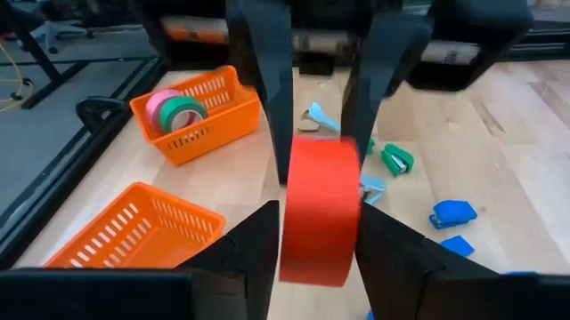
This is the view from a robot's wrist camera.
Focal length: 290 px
Operator: Do I correct left or right to get aligned with the orange basket at pixel (233,113)?
Robot: left
Operator: Please report the left/right offset of the green roll at pixel (178,106) from the gripper. Use centimetres. Just the number. Count right as positive.
Robot: -15.0
Operator: How far from the camera would you say the green roll at pixel (178,106) is, in centimetres? Just the number.
Robot: 36.6
Operator: What's the forward offset of the orange basket at pixel (233,113) from the fingertips along the tool axis, in centimetres? Just the number.
Robot: 26.4
